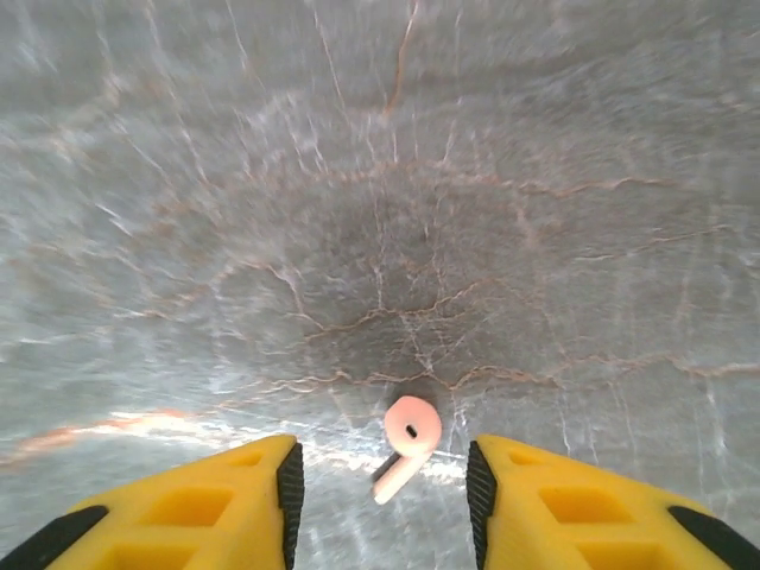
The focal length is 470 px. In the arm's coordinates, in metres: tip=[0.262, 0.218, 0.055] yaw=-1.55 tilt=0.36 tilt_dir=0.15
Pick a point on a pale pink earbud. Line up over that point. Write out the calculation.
Pale pink earbud: at (407, 437)
Spot straight below the gripper: (393, 387)
Gap right in the picture ~ 0.004 m
Gap up in the picture ~ -0.010 m
Picture right, in the arm's axes = (cos(yaw), sin(yaw)) = (cos(-1.55), sin(-1.55)) = (0.021, -1.000)
Picture up, in the arm's axes = (-sin(yaw), cos(yaw)) = (1.000, 0.021)
Move = gap right * picture right + gap up * picture up = 0.004 * (0.021, -1.000) + (-0.010) * (1.000, 0.021) = (-0.010, -0.004) m
Target = tip + move = (0.262, 0.218) + (-0.010, -0.004) = (0.252, 0.214) m
Distance to move = sqrt((-0.010)**2 + (-0.004)**2) = 0.011 m
Lined up before moving (within 0.02 m)? 0.011 < 0.02, so yes
